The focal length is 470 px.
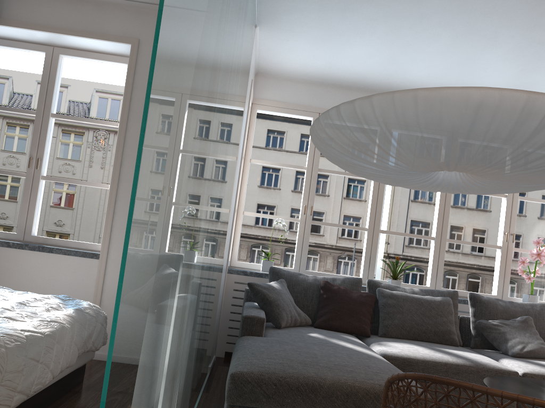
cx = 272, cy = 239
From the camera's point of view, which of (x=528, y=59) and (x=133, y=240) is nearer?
(x=133, y=240)

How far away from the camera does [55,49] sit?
3946 millimetres

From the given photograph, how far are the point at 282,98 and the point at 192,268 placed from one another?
3.34 metres

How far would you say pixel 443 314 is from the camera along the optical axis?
3882mm

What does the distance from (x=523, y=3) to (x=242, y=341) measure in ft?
9.21

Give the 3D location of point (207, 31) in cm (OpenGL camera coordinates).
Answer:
(-19, 62, -141)

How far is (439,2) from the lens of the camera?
315 cm

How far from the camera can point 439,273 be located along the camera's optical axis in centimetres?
472

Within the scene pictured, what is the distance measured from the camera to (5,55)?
30.1 metres

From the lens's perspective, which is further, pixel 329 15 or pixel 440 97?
pixel 329 15

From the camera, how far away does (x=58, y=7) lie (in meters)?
3.73

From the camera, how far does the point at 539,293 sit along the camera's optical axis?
154ft

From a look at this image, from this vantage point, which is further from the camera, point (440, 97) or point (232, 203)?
point (232, 203)

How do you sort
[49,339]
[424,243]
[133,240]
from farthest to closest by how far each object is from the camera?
[424,243], [49,339], [133,240]

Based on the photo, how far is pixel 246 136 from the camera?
464cm

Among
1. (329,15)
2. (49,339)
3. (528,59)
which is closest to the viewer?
(49,339)

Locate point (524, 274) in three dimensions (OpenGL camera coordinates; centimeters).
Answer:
(251, -36, -469)

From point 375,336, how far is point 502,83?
8.37 feet

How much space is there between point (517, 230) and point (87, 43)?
5232 centimetres

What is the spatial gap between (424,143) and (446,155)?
4.8 inches

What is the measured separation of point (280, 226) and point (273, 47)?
57176 millimetres

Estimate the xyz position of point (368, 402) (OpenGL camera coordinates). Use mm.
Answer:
(436, -744, -2137)

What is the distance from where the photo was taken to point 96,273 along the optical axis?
144 inches
